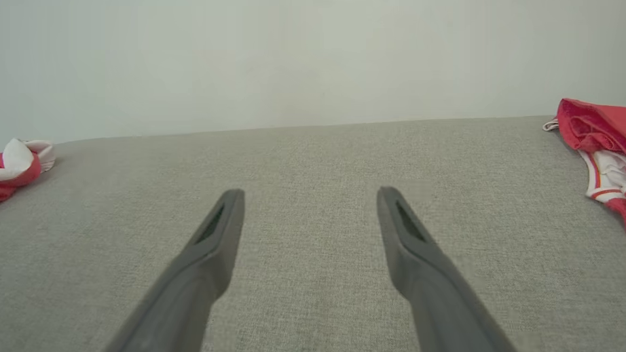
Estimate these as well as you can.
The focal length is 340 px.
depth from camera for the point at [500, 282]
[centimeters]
approx. 19.5cm
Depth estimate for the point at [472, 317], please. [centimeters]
approx. 6.4cm
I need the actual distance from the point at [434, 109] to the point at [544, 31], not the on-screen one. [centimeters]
approx. 19.6cm
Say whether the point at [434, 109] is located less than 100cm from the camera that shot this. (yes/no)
yes
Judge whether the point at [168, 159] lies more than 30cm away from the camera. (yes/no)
yes
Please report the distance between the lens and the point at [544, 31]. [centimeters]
approx. 49.6cm
